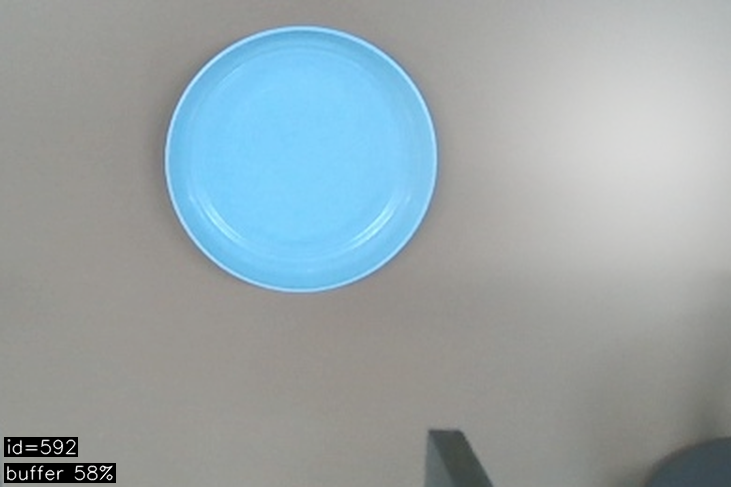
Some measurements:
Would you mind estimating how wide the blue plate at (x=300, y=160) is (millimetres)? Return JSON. {"value_mm": 201}
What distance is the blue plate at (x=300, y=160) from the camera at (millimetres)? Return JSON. {"value_mm": 547}
